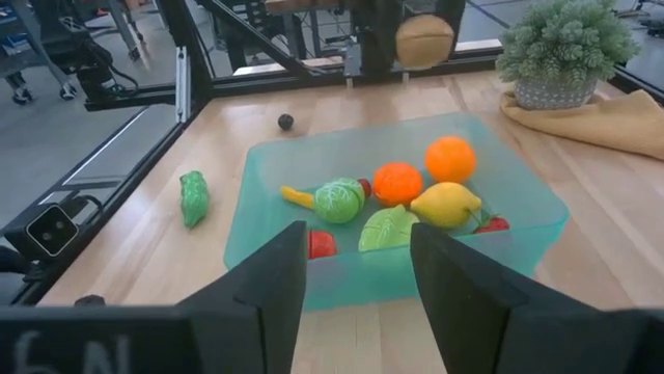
Of the lemon and the tupperware, which would the gripper's fingertips have to travel farther to reach?
tupperware
Straight-line from the fingertips, is the green cabbage further than 20 inches away? Write 1 for yes and 0 for no.
0
